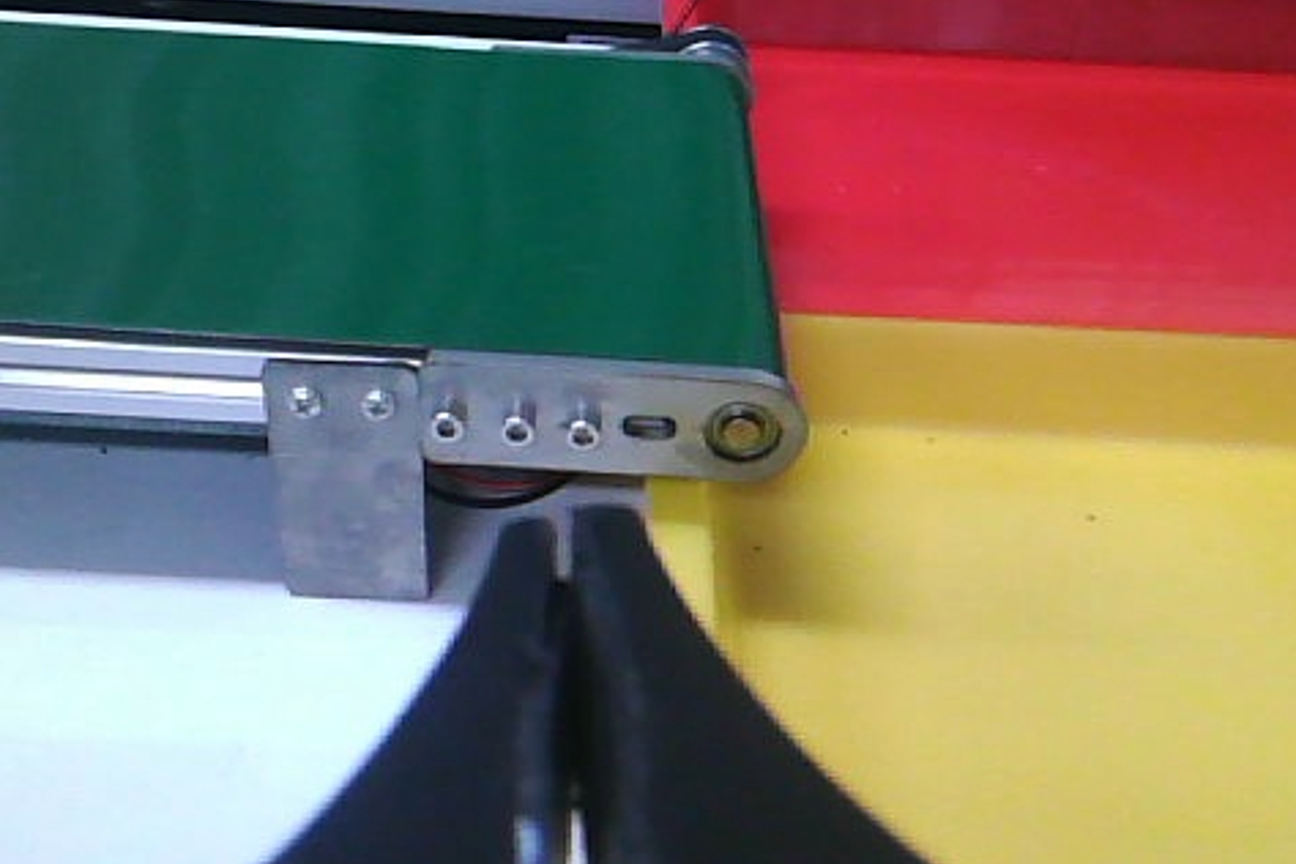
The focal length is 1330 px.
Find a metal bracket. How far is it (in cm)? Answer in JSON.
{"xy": [343, 419], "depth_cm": 29.2}
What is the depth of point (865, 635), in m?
0.309
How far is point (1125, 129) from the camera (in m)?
0.516
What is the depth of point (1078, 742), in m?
0.287
